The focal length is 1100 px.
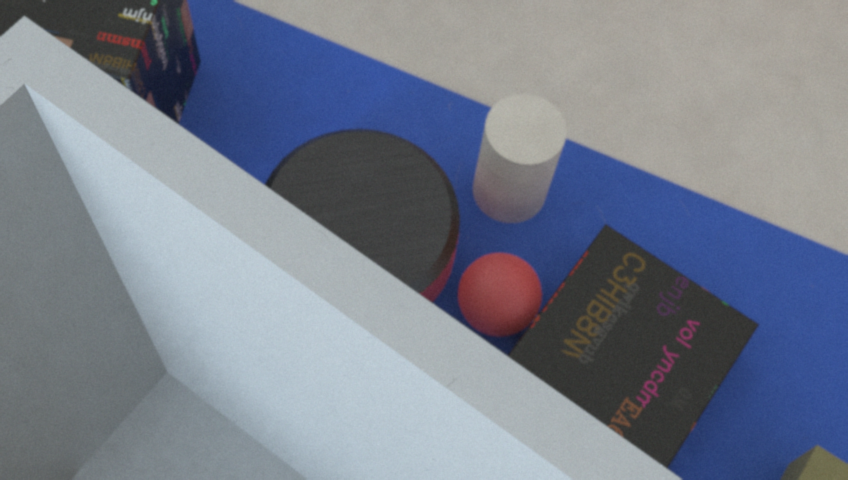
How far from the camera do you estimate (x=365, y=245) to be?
451 mm

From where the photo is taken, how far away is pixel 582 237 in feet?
1.630

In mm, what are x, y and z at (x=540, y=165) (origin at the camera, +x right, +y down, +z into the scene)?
(48, -31, 451)

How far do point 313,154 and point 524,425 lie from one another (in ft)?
0.841

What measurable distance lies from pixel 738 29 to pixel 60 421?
1.323 metres

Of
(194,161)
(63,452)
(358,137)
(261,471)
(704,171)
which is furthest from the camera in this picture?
(704,171)

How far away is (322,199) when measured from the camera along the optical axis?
45.8 centimetres

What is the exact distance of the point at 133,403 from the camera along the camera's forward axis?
1.459ft

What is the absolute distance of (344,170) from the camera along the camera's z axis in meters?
0.465

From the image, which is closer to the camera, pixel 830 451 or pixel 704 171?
pixel 830 451

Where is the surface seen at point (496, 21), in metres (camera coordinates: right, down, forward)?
(0.100, -0.301, 1.516)

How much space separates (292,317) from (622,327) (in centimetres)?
21.3

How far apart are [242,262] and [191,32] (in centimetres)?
26.6

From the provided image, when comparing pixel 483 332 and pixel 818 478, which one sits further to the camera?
pixel 483 332

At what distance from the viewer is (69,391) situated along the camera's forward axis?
1.263 feet

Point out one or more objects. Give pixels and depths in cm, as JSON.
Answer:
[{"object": "cylinder", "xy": [518, 157], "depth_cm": 44.9}]

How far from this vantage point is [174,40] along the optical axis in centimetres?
47.6

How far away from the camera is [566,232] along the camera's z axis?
1.632 ft
